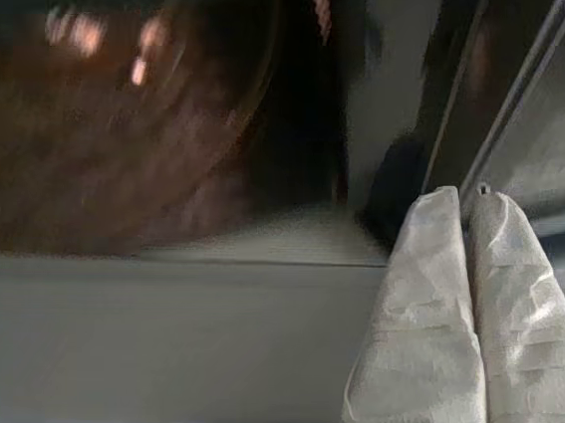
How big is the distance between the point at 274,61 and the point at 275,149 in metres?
0.053

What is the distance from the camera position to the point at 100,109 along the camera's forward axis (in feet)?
1.303

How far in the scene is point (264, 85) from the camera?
39.6 centimetres

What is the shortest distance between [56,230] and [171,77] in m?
0.110

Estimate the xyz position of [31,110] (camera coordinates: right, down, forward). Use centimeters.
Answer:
(-14.0, -5.6, 40.1)

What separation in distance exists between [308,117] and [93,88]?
0.404 feet

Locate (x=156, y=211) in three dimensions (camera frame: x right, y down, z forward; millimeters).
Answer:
(-70, 1, 391)

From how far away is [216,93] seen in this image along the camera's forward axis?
39.6cm

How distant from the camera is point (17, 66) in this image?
400 millimetres

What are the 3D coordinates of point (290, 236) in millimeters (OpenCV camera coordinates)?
(6, 16, 408)

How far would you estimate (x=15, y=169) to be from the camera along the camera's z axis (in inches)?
15.75

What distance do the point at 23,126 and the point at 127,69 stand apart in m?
0.067

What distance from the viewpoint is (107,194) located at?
39.3 centimetres

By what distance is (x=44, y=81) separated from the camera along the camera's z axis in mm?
400

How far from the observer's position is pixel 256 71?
39.7 centimetres

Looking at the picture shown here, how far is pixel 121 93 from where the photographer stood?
397mm
